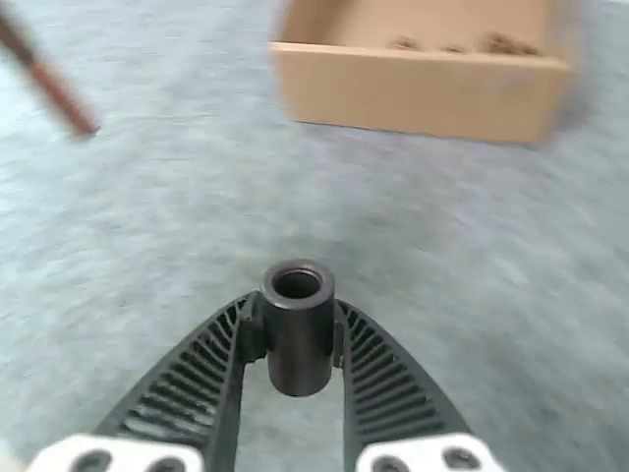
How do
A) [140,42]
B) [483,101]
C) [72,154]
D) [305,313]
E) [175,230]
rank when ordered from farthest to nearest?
[140,42], [72,154], [175,230], [483,101], [305,313]

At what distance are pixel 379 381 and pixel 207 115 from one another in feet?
1.079

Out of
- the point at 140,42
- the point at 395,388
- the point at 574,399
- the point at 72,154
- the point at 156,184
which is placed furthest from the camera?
the point at 140,42

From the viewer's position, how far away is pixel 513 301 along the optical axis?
0.844ft

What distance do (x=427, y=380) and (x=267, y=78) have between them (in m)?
0.351

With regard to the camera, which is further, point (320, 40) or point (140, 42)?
point (140, 42)

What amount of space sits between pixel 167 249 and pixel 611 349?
0.277 metres

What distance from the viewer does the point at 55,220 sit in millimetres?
340

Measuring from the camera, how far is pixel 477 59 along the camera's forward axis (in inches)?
10.55

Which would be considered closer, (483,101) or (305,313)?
(305,313)

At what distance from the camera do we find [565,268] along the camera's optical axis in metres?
0.263

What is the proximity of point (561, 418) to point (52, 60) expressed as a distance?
538mm

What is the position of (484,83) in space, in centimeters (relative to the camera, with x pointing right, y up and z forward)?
(10.1, 9.6, 27.9)

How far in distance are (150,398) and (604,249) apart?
270mm

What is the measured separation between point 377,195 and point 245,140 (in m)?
0.121

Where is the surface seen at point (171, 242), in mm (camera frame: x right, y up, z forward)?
(-107, -4, 313)

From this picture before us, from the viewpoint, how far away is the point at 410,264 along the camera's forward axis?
279mm

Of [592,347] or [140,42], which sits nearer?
[592,347]

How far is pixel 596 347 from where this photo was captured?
0.238 meters

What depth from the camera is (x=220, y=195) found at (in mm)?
329

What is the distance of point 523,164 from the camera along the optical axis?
30.6 cm

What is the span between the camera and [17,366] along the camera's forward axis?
278mm

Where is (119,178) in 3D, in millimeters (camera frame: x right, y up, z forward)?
(-162, 46, 353)
